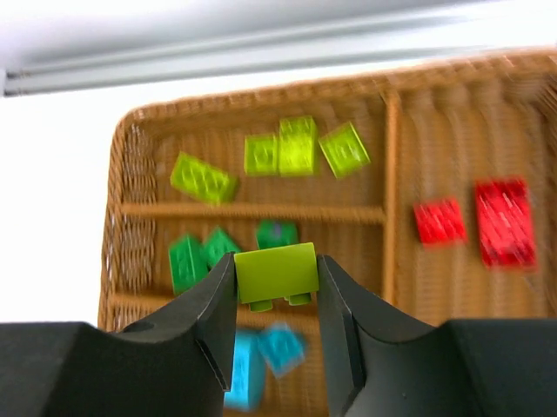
Quick question, how long is the red lego located at (507, 245)? 6.2 centimeters
Determine whether the green brick located at (188, 265) or the red lego located at (507, 245) is closer to the camera. the red lego
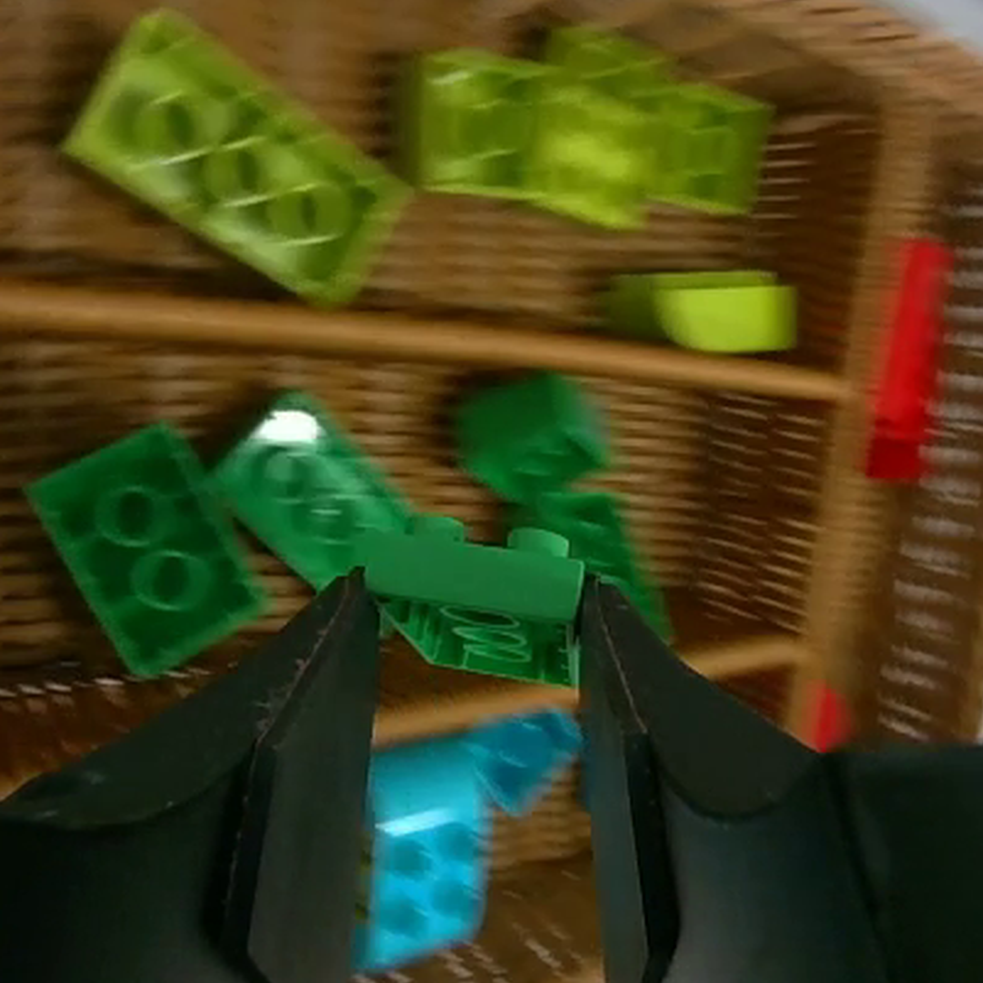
Quick question, how long is the green plastic brick located at (133, 520)? 4.9 centimeters
